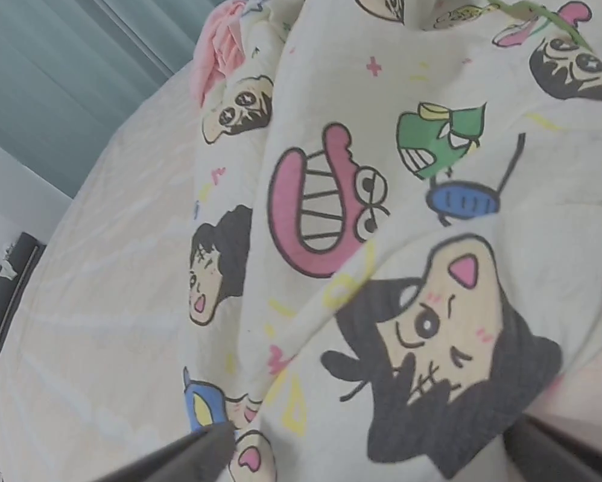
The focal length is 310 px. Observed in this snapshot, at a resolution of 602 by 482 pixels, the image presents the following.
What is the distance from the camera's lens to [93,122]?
69.49 inches

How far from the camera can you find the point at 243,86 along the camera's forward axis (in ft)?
0.531

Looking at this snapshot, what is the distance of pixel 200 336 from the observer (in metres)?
0.120

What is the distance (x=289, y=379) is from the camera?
8.6 cm

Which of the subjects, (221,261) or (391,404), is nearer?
(391,404)

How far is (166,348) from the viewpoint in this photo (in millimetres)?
181

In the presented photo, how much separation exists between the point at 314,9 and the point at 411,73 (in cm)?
5.1

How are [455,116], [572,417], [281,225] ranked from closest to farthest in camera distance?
[572,417]
[281,225]
[455,116]

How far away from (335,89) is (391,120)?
0.095 feet

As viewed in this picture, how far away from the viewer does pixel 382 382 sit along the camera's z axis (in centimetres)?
6.7

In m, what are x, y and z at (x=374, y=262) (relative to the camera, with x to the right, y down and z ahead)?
(0.019, 0.005, 0.079)

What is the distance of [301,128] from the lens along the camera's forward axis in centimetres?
10.2

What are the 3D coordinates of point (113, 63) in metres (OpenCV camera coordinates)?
(-1.007, -0.922, 1.431)

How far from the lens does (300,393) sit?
8.2cm

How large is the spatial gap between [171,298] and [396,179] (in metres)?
0.168

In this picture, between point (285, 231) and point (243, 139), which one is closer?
point (285, 231)

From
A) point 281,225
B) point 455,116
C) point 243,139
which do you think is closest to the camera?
point 281,225

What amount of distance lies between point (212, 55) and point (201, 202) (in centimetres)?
26.9

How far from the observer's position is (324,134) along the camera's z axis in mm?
104

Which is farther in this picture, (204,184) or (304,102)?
(204,184)

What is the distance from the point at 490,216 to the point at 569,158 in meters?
0.031

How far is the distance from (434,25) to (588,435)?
264 mm

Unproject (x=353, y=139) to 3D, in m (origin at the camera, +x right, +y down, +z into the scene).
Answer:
(0.018, -0.037, 0.109)
